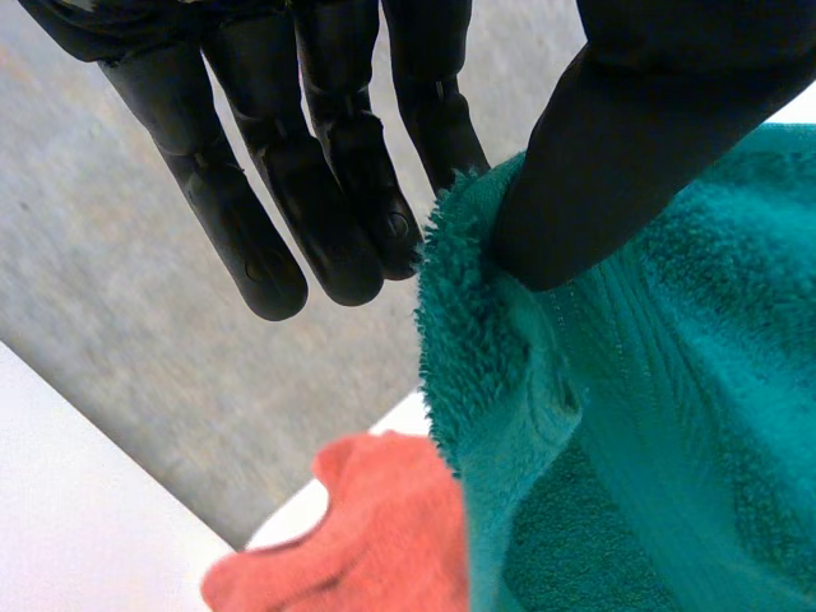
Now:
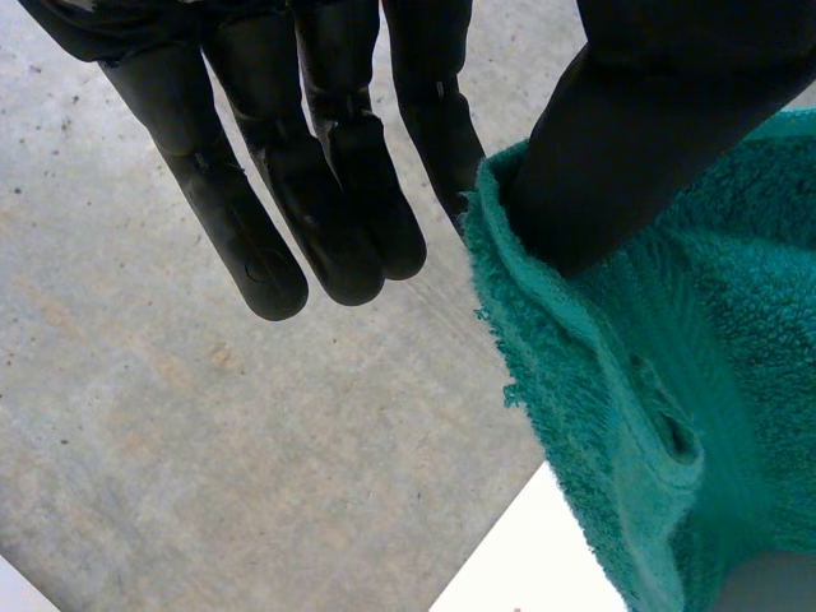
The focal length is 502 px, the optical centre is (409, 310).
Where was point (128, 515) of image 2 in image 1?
[96, 291]
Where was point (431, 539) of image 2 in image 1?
[398, 354]
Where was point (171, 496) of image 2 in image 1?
[141, 278]
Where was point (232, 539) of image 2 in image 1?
[203, 328]
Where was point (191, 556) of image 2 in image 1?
[161, 338]
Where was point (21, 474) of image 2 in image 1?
out of view
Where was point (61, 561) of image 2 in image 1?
[29, 325]
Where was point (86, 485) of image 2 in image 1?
[50, 254]
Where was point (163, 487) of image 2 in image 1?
[133, 268]
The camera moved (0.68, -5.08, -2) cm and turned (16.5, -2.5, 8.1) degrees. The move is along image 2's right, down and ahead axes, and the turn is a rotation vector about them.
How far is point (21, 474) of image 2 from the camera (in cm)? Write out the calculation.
In image 1: out of view, so can't triangulate
Estimated depth ≈ 58.2 cm
